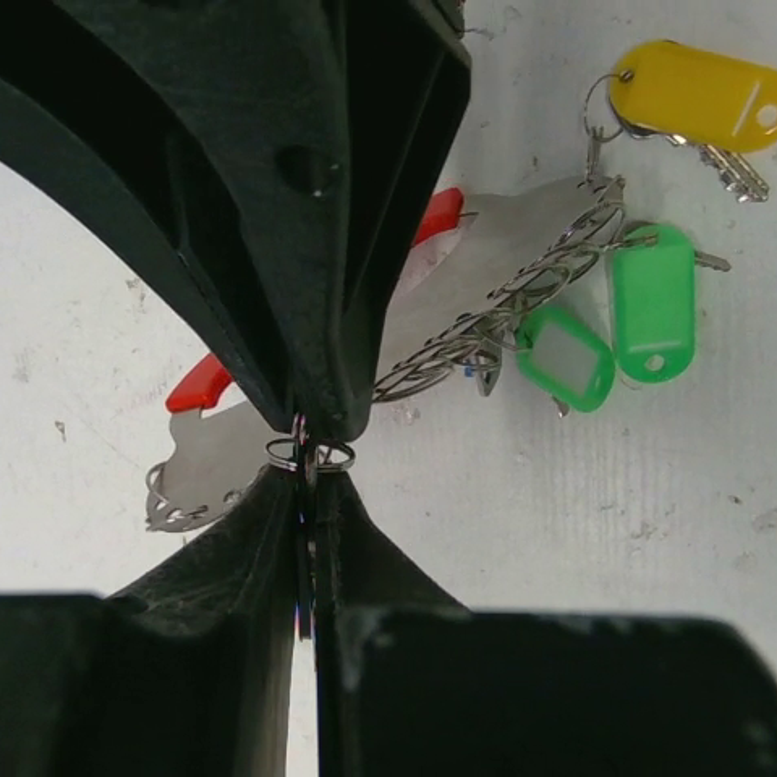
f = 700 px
length estimate for the green tag at (x=649, y=267) (centimeters) = 5
object width the green tag at (x=649, y=267) (centimeters) = 2
the green tag at (x=649, y=267) distance to camera (centimeters) = 20
dist the green tag at (x=649, y=267) to the yellow tag at (x=688, y=93) (centimeters) = 5
